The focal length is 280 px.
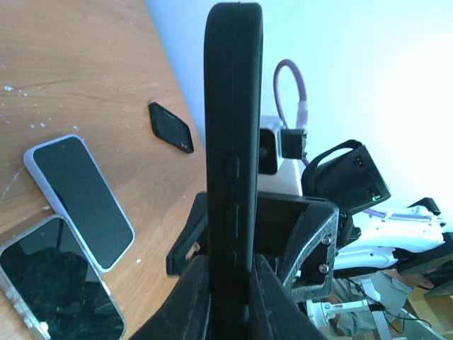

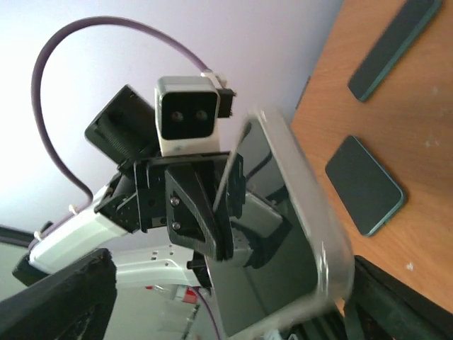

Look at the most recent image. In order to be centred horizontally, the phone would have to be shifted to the left.
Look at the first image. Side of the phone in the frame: left.
